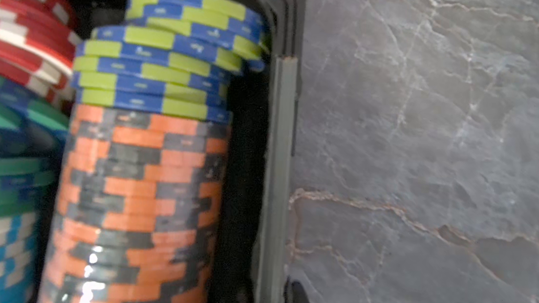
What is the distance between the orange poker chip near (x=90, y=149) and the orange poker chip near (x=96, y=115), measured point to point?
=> 0.3 inches.
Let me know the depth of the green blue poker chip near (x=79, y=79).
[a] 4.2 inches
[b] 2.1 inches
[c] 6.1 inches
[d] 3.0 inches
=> d
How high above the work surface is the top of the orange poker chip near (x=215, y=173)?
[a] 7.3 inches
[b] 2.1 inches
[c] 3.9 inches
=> b
